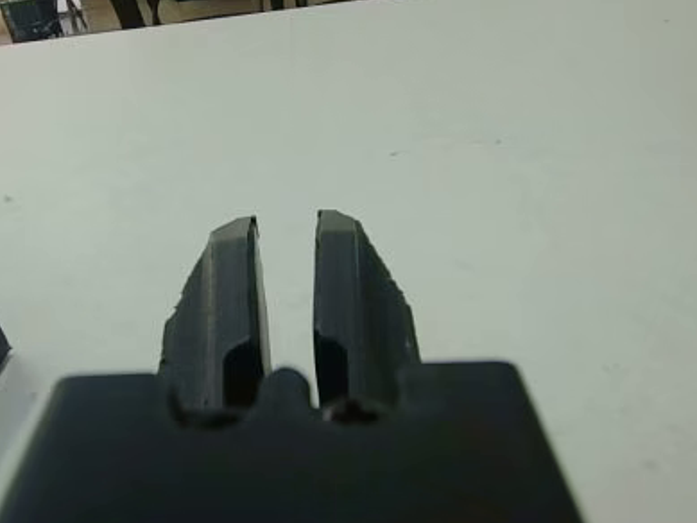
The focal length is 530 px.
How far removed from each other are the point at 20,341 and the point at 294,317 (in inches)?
3.17

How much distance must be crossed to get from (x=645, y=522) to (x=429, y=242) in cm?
9.8

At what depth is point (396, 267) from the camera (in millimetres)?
167

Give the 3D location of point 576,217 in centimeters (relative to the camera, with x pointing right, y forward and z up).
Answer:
(7.5, 18.4, 1.5)

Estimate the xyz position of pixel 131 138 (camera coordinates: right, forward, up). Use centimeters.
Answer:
(-12.2, 28.9, 6.9)

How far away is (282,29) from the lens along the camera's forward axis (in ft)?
1.61

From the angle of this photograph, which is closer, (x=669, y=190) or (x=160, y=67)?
(x=669, y=190)

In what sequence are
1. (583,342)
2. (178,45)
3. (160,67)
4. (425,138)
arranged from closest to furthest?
(583,342) < (425,138) < (160,67) < (178,45)

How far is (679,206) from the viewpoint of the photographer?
0.18 metres

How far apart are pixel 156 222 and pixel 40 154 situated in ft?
0.43

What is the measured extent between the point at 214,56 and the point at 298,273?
0.34 meters

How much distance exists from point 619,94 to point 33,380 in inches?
11.25

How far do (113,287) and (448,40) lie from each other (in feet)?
1.05

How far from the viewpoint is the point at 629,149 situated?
0.23 m

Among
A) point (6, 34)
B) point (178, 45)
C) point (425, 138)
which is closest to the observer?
point (425, 138)

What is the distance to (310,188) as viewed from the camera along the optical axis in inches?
8.61

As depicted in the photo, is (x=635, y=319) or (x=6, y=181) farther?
(x=6, y=181)

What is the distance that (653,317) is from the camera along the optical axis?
0.14 m

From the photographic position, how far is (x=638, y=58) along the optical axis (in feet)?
1.07

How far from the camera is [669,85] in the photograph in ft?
0.93

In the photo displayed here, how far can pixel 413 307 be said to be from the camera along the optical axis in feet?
0.49

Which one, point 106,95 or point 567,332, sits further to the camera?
point 106,95

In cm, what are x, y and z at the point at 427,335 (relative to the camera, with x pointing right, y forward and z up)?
(2.0, 14.0, -1.9)
